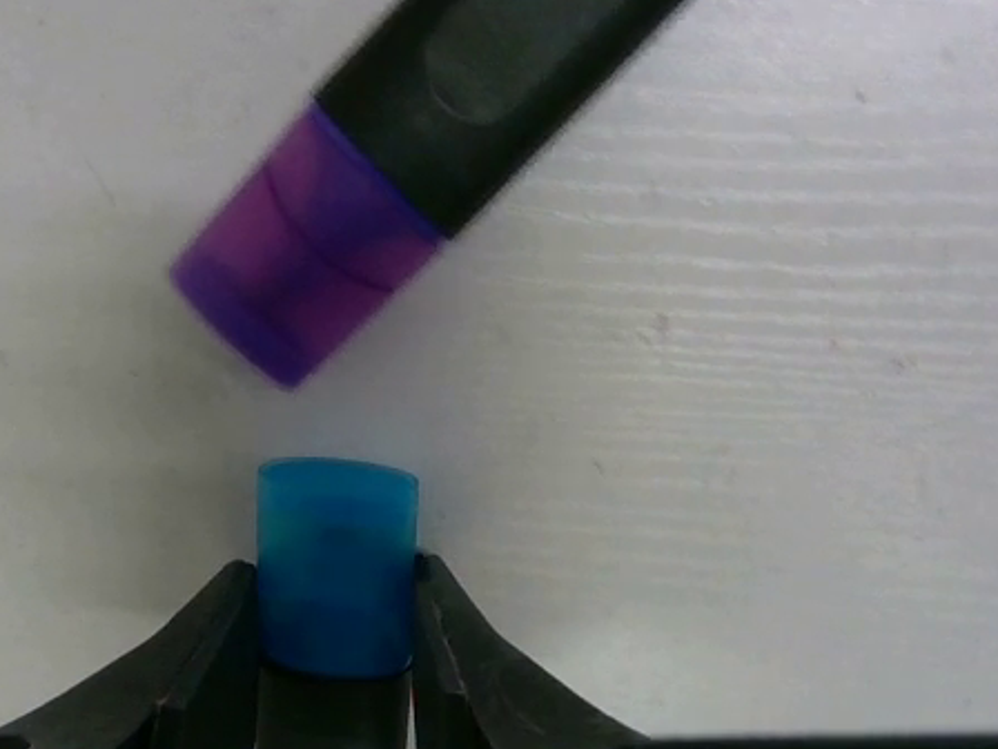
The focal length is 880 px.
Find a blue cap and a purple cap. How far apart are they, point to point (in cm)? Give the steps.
Blue cap: pixel (337, 522), depth: about 13.0 cm
Purple cap: pixel (310, 246), depth: about 11.8 cm
Difference across the image: about 3.8 cm
Depth difference = 13.0 - 11.8 = 1.2 cm
Total distance = sqrt(difference across the image^2 + depth difference^2) = sqrt(3.8^2 + 1.2^2) = 4.0 cm
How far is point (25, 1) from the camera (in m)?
0.13
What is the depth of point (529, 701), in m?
0.09
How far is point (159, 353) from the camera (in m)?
0.14
